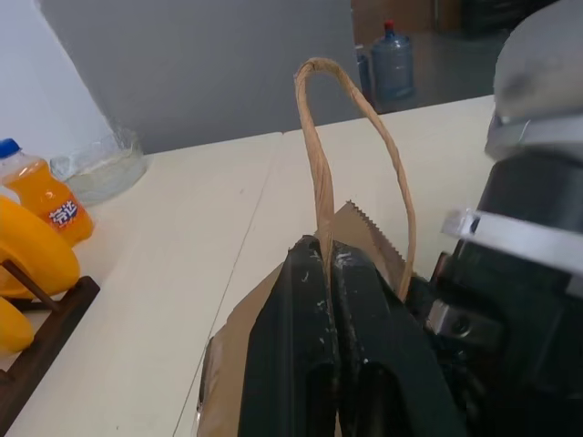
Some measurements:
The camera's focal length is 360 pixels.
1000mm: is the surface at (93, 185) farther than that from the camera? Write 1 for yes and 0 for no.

0

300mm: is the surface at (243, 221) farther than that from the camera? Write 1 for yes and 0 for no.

1

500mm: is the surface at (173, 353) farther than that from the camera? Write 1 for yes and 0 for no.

0

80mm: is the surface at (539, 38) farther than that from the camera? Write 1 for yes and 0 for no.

1

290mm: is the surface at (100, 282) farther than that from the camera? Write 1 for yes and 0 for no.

1

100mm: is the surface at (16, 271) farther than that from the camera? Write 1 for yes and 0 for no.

1

